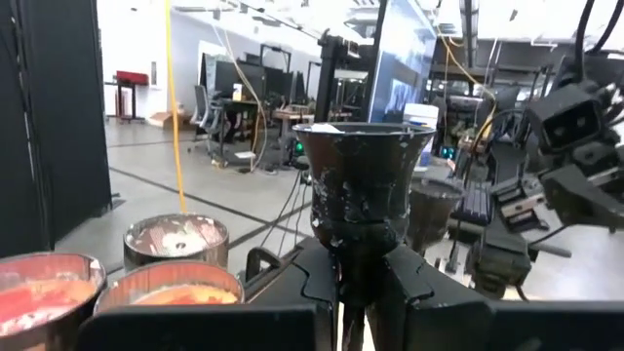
Tell me if the spot at pixel column 136, row 92 is farther away than the cup at column 360, row 262. Answer yes or no. -> yes
Where along the depth axis is the spot at pixel column 65, row 117, counting from the camera? -> ~1.89m
Next: depth of the spot at pixel column 286, row 171 minus depth of the spot at pixel column 19, row 236. -> ~3.03m
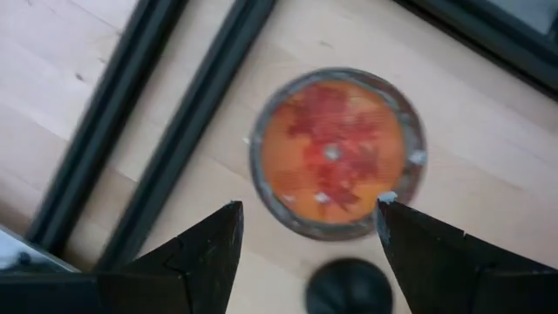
Where along the depth axis is the candle stick holder at column 349, row 288, counting from the camera? -> ~0.21m
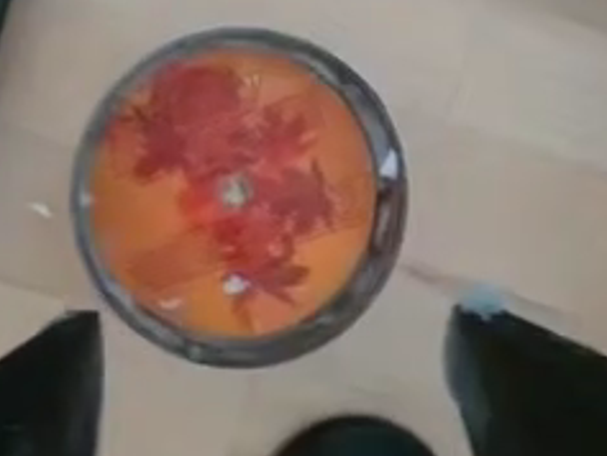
Where along the depth axis is the red-filled jar at column 239, row 195, counting from the camera? -> ~0.21m
